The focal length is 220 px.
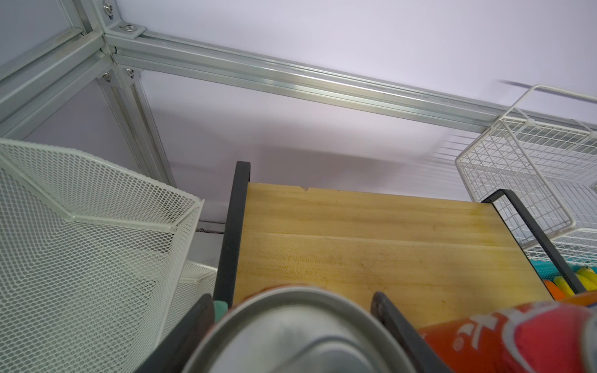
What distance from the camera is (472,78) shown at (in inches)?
11.10

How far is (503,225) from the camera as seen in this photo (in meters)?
0.25

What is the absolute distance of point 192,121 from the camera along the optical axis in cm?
34.5

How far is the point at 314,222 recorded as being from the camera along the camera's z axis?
8.14 inches

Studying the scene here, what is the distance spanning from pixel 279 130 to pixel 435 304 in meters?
0.28

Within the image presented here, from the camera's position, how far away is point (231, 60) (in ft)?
0.83

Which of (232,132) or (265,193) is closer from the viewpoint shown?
(265,193)

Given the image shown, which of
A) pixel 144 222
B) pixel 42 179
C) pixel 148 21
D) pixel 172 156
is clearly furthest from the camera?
pixel 172 156

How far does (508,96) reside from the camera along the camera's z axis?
29.9 cm

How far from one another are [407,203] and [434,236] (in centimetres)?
3.8

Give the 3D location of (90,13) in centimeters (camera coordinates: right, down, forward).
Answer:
(-21.7, -16.9, 22.2)

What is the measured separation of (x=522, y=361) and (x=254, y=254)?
150mm

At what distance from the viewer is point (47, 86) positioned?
0.631 feet

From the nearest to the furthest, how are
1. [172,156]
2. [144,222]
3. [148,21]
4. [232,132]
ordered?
[144,222]
[148,21]
[232,132]
[172,156]

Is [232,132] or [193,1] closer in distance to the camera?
[193,1]

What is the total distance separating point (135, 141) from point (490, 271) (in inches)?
18.48

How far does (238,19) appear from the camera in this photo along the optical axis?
238 mm

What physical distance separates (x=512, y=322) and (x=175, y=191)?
0.677 feet

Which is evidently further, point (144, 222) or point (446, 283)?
point (144, 222)

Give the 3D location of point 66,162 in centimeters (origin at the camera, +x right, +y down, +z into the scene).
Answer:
(-16.7, -1.6, 15.6)

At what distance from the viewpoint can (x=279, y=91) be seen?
27.8cm

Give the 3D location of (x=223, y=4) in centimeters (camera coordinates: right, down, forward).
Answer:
(-7.9, -18.0, 22.8)

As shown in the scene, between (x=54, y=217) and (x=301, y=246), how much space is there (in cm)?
23.1
